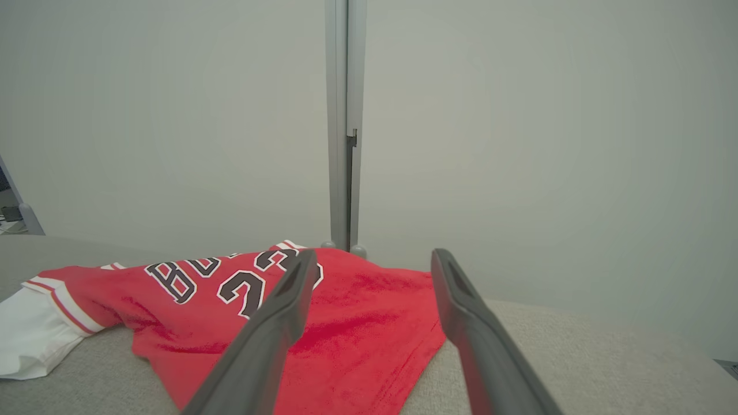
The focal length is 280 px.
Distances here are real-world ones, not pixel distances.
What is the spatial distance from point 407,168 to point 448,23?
0.808 feet

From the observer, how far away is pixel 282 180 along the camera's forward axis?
63.2 cm

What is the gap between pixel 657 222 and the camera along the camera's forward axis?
529 mm

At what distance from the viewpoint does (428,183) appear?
22.83 inches

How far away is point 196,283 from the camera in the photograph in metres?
0.279

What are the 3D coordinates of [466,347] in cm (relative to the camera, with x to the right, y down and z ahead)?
(2.6, 3.1, 7.5)

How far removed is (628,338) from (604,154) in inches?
13.66

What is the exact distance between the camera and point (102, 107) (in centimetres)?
61.9

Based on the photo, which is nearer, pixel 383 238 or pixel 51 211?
pixel 383 238

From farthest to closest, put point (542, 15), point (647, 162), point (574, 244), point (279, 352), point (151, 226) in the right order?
point (151, 226) → point (574, 244) → point (647, 162) → point (542, 15) → point (279, 352)

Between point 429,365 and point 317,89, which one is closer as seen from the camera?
point 429,365

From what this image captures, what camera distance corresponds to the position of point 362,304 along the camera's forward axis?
286 millimetres

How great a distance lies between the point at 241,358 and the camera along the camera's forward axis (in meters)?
0.064

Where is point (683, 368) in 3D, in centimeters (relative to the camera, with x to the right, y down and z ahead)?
(31.2, 13.8, 26.4)

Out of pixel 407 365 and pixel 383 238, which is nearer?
pixel 407 365

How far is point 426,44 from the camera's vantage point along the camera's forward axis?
1.544 ft

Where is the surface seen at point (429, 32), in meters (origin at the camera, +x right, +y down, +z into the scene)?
(0.099, -0.326, 0.462)

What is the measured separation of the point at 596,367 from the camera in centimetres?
25.9

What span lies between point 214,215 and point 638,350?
0.807 metres

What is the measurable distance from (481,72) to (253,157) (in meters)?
0.476

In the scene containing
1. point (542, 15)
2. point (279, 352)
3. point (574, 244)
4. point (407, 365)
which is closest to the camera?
point (279, 352)

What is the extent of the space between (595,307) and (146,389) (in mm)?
811

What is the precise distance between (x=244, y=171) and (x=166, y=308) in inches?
17.72
